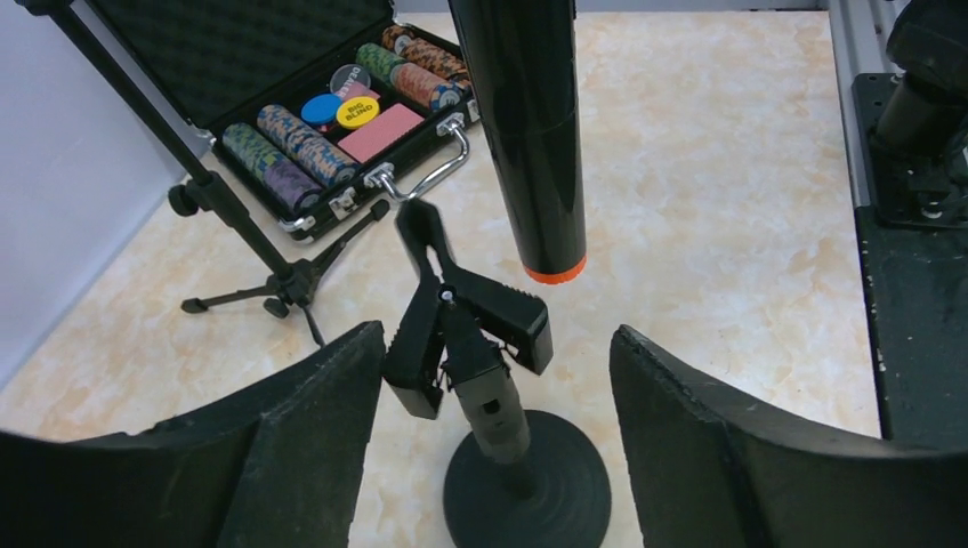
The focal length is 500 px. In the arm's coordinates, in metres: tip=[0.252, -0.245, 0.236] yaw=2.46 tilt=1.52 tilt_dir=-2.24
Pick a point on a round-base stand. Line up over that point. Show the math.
Round-base stand: pixel (559, 518)
Spot straight below the gripper: (491, 338)
Offset right in the image ≈ 0.001 m
Offset up in the image ≈ -0.012 m
Image right, in the arm's axes = (cos(yaw), sin(yaw)) = (cos(2.46), sin(2.46)) = (-0.777, 0.630)
Image up, in the arm's axes = (-sin(yaw), cos(yaw)) = (-0.630, -0.777)
Move = offset right × image right + offset up × image up = 0.001 × (-0.777, 0.630) + (-0.012) × (-0.630, -0.777) = (0.007, 0.010) m
Goal = tip + move = (0.252, -0.245) + (0.007, 0.010) = (0.259, -0.235) m
Length of the move = √(0.007² + 0.010²) = 0.012 m
Lined up to begin with (within 0.02 m)? 0.012 < 0.02, so yes
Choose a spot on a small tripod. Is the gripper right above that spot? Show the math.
Small tripod: pixel (207, 194)
Spot straight below the gripper: (491, 338)
Offset right in the image ≈ -0.204 m
Offset up in the image ≈ 0.161 m
Image right, in the arm's axes = (cos(yaw), sin(yaw)) = (cos(2.46), sin(2.46)) = (-0.777, 0.630)
Image up, in the arm's axes = (-sin(yaw), cos(yaw)) = (-0.630, -0.777)
Move = offset right × image right + offset up × image up = -0.204 × (-0.777, 0.630) + 0.161 × (-0.630, -0.777) = (0.057, -0.254) m
Goal = tip + move = (0.252, -0.245) + (0.057, -0.254) = (0.309, -0.499) m
Length of the move = √(0.057² + (-0.254)²) = 0.260 m
Lined up (within 0.02 m)? 0.260 ≥ 0.02, so no
